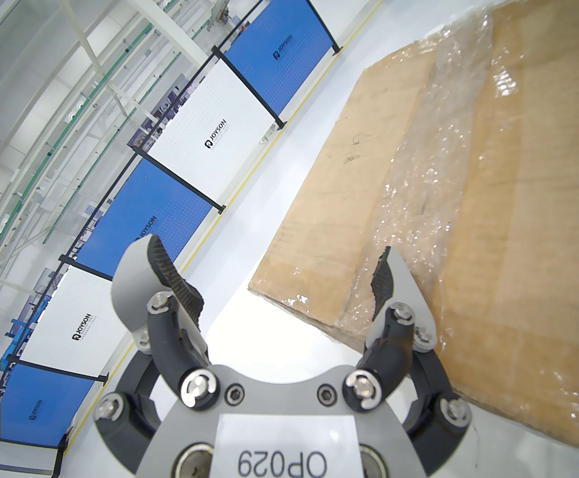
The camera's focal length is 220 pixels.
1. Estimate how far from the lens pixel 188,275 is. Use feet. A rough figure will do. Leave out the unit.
8
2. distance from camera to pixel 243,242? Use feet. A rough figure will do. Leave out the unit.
7
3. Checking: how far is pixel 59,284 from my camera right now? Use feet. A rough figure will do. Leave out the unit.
8
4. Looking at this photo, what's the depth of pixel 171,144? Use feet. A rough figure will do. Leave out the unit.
8
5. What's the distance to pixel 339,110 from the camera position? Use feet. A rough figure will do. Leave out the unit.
7
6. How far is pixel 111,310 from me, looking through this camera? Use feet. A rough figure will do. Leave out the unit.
9
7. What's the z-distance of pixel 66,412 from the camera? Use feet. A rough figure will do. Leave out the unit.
9
